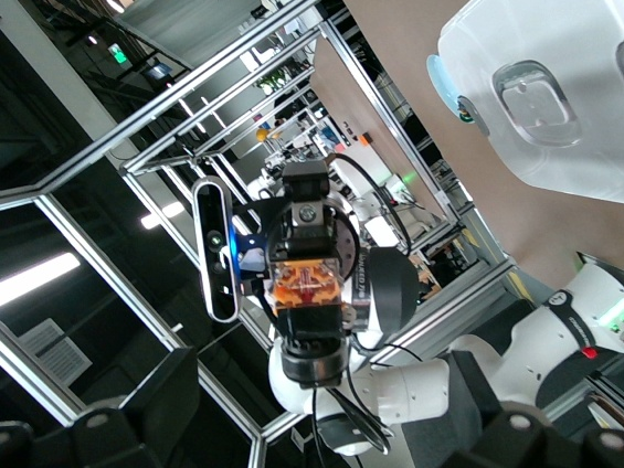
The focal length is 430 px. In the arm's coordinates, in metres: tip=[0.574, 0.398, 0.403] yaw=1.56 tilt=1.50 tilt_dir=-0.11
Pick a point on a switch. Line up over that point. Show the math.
Switch: pixel (313, 283)
Spot straight below the gripper: right of the image
Error right in the image ≈ -0.024 m
Error up in the image ≈ -0.045 m
Image right, in the arm's axes = (cos(yaw), sin(yaw)) = (cos(1.56), sin(1.56)) = (0.011, 1.000)
Image up, in the arm's axes = (-sin(yaw), cos(yaw)) = (-1.000, 0.011)
Move = error right · image right + error up · image up = -0.024 · (0.011, 1.000) + (-0.045) · (-1.000, 0.011) = (0.045, -0.024) m
New position = tip + move = (0.574, 0.398) + (0.045, -0.024) = (0.619, 0.374) m
Length of the move = √(0.045² + (-0.024)²) = 0.051 m
Lined up before moving (within 0.02 m)? 0.051 ≥ 0.02, so no
